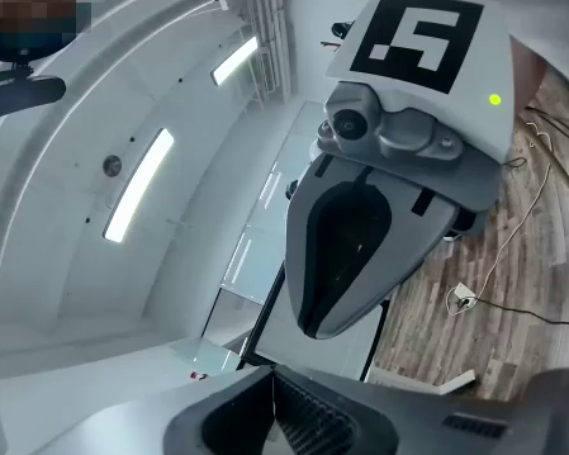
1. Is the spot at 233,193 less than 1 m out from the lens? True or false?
False.
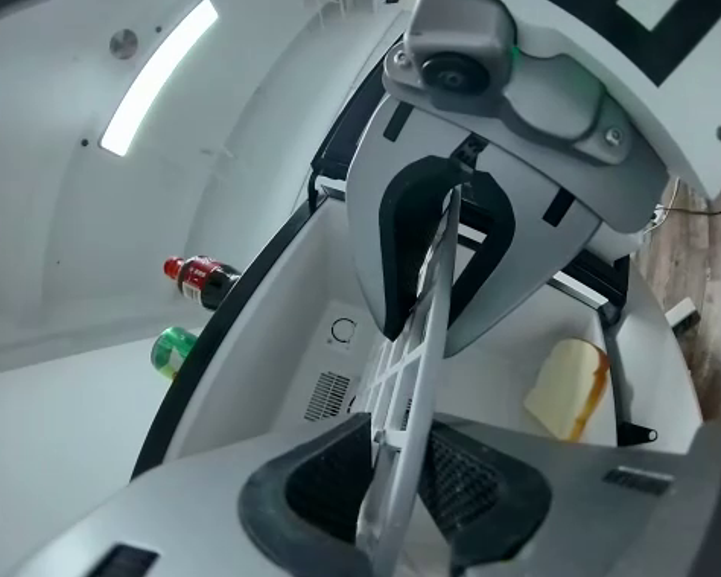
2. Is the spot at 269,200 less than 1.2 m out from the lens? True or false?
False.
